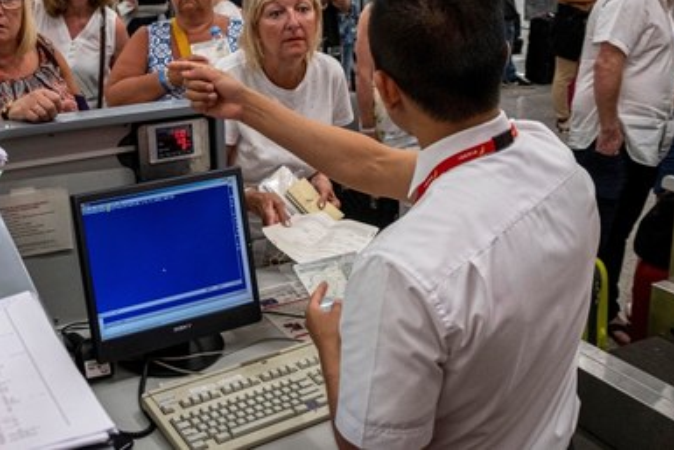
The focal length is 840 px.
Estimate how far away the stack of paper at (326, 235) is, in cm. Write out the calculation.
Edge pixels: (274, 246), (374, 226)
True size ≈ 25.3 cm
Apparent size = √((374 - 274)² + (246 - 226)²) = 102 px
Depth = focal length × true size / apparent size = 840 × 25.3 / 102 = 208.4 cm
